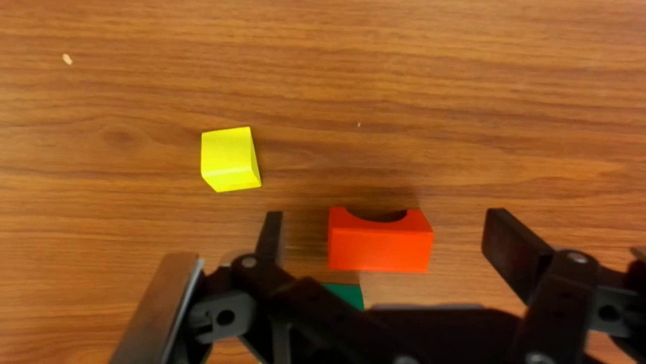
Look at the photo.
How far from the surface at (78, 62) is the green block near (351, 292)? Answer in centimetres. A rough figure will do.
22 cm

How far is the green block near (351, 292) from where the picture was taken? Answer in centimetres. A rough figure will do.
25 cm

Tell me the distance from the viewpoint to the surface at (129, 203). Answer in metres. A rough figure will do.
0.24 m

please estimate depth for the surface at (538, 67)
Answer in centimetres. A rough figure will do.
21 cm

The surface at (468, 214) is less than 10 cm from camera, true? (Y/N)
N

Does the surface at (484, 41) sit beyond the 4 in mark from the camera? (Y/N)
Y

